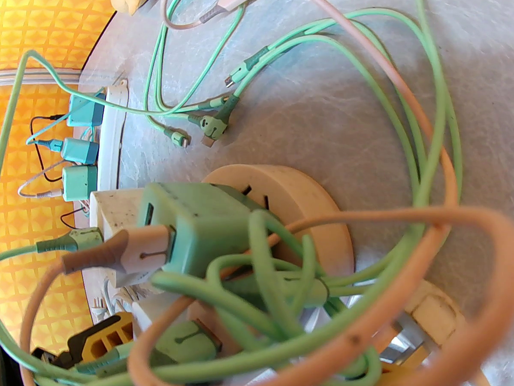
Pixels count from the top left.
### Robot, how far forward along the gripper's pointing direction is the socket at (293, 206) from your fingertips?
Around 0.049 m

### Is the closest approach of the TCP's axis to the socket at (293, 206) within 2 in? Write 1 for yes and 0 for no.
1

